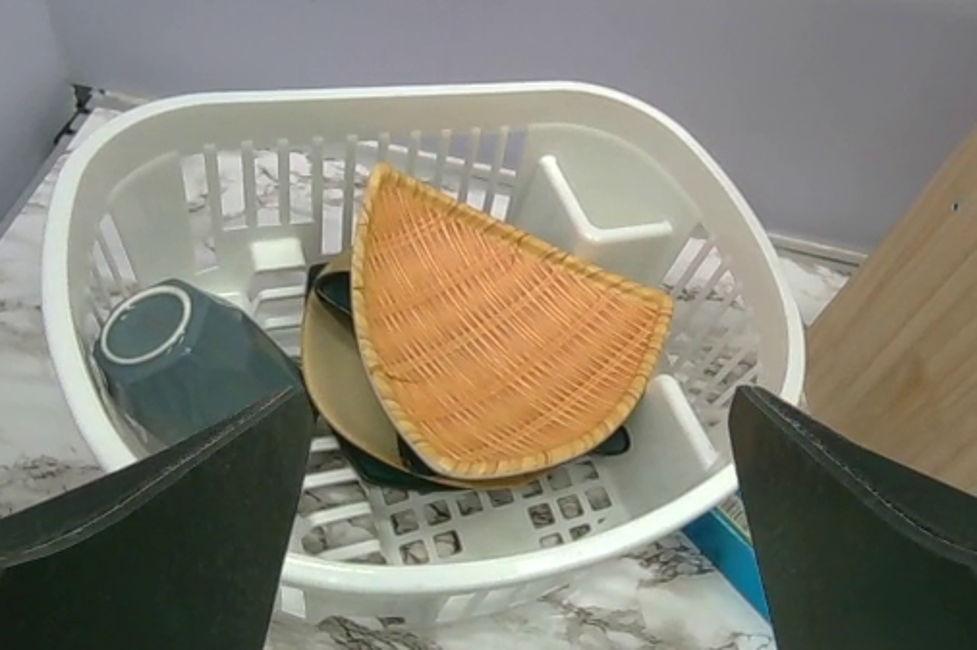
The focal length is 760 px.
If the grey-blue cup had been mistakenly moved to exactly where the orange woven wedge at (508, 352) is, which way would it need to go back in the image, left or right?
left
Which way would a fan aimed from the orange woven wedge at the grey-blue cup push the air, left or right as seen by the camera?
left
